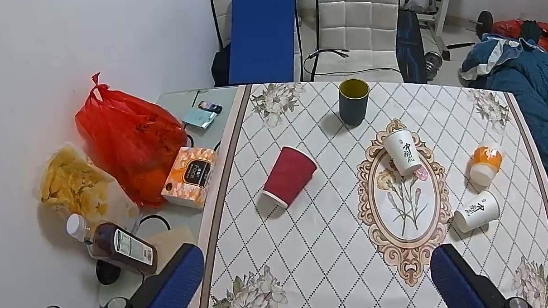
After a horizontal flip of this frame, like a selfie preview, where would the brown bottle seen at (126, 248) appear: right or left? right
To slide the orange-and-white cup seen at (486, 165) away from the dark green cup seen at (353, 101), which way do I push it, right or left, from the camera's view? right
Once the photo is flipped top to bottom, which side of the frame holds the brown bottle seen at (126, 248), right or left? left
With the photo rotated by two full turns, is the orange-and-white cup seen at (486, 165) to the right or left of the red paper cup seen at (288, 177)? right
